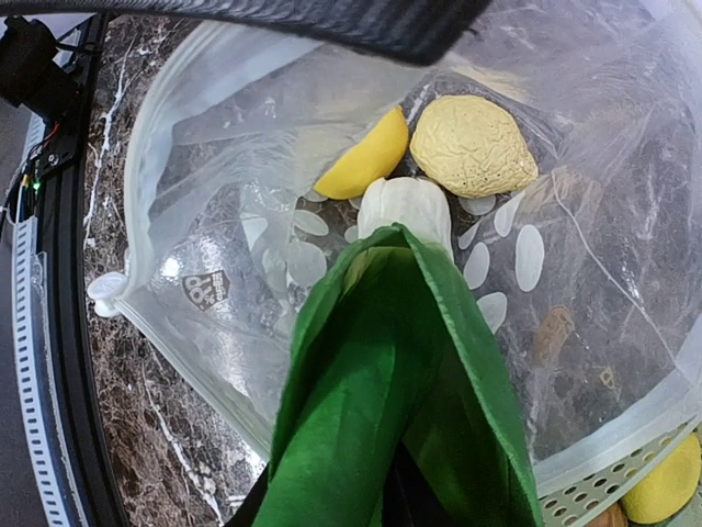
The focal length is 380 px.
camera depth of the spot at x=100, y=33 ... 40.3 centimeters
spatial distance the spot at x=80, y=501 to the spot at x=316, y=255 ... 32.5 centimeters
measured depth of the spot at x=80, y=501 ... 24.7 centimeters
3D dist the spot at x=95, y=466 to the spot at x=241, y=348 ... 19.3 centimeters
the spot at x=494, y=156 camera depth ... 22.5 centimeters
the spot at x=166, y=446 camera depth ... 25.3 centimeters
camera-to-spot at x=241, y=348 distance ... 25.6 centimeters
